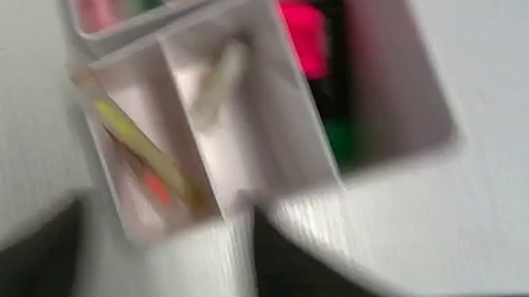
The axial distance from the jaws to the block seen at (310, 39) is 5.1 inches.
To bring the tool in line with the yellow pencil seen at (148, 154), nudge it left.
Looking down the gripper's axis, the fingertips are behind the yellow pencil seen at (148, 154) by 3.9 inches.
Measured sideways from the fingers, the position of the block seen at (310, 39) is 2.6 inches to the right.
